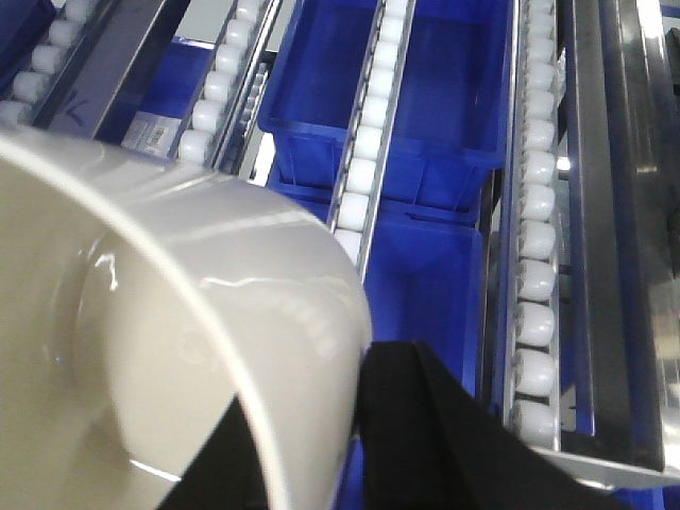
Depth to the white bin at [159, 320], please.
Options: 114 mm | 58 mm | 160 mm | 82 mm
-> 160 mm
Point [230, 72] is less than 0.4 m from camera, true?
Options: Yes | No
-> No
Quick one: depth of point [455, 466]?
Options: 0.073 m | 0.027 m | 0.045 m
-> 0.073 m
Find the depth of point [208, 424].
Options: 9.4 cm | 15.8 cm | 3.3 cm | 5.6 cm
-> 15.8 cm
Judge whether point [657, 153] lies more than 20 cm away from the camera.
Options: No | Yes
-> Yes
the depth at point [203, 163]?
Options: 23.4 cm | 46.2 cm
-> 46.2 cm
